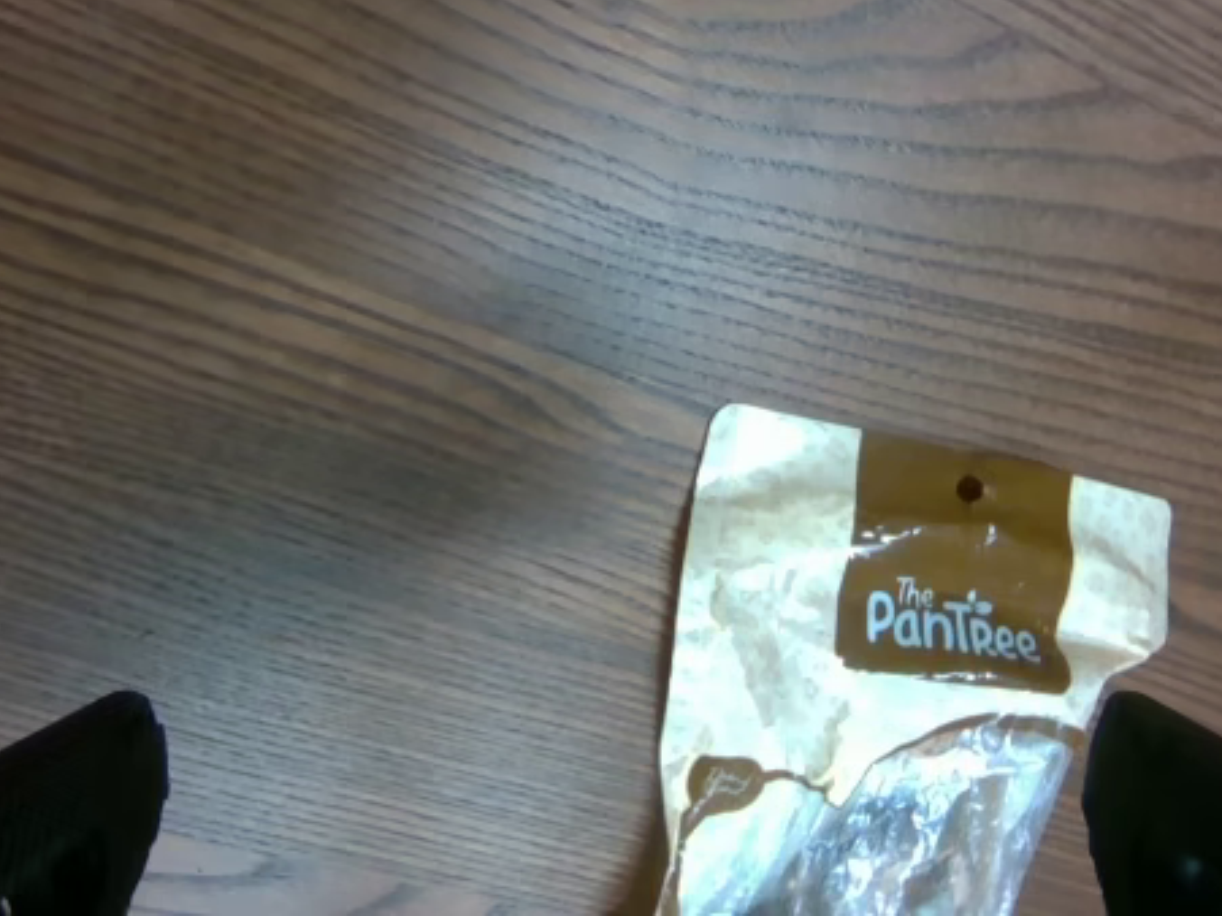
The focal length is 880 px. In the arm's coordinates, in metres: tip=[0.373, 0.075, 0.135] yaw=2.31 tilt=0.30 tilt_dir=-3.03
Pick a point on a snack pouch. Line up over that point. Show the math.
Snack pouch: at (922, 581)
Going straight down, the gripper lands at: (505, 444)
Error right in the picture ≈ 0.120 m
Error up in the picture ≈ -0.042 m
Picture right, in the arm's axes = (cos(yaw), sin(yaw)) = (cos(2.31), sin(2.31)) = (-0.674, 0.739)
Picture up, in the arm's axes = (-sin(yaw), cos(yaw)) = (-0.739, -0.674)
Move = error right × picture right + error up × picture up = 0.120 × (-0.674, 0.739) + (-0.042) × (-0.739, -0.674) = (-0.050, 0.117) m
New position = tip + move = (0.373, 0.075) + (-0.050, 0.117) = (0.323, 0.192) m
Length of the move = √((-0.050)² + 0.117²) = 0.127 m
Lined up before moving (within 0.02 m)? 0.127 ≥ 0.02, so no
